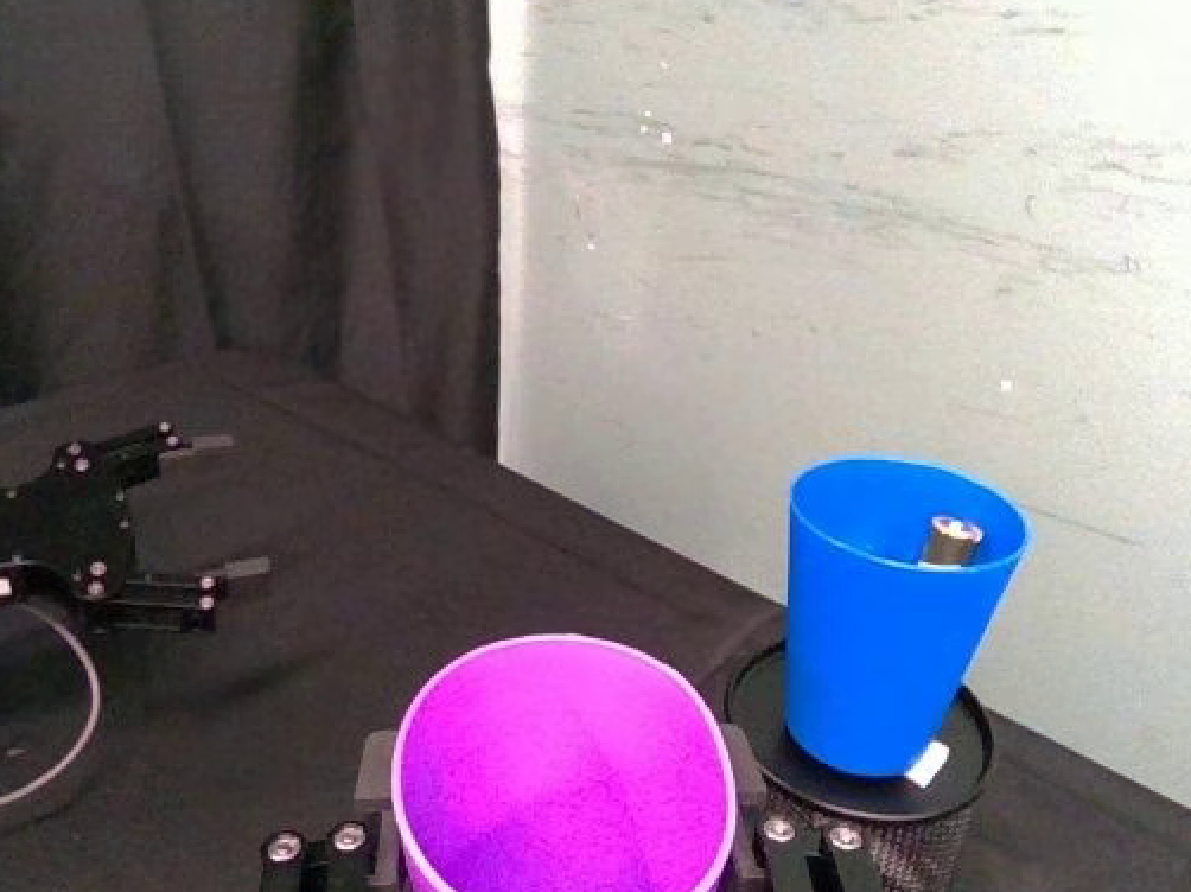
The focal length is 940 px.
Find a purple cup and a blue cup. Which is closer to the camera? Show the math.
Purple cup: pixel (563, 779), depth ≈ 17.1 cm
Blue cup: pixel (883, 627), depth ≈ 24.8 cm
Compare the depths: 17.1 < 24.8
Answer: purple cup
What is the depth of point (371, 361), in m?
0.995
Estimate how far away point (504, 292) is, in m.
1.057
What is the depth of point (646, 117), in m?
0.838
